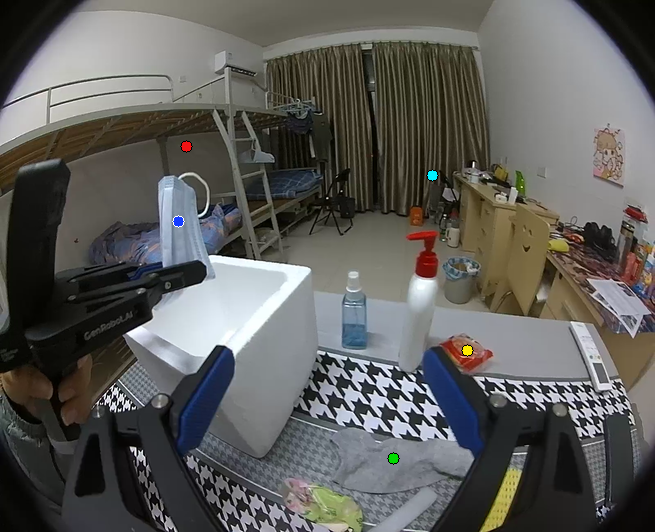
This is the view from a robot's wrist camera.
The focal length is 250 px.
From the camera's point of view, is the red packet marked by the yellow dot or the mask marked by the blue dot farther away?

the red packet

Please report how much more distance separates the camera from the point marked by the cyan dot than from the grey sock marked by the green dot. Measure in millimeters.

2958 mm

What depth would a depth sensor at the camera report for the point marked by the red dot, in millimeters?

2199 mm

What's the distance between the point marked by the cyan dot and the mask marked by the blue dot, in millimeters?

3700 mm

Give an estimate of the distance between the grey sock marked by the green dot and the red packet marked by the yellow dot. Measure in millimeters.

199 mm

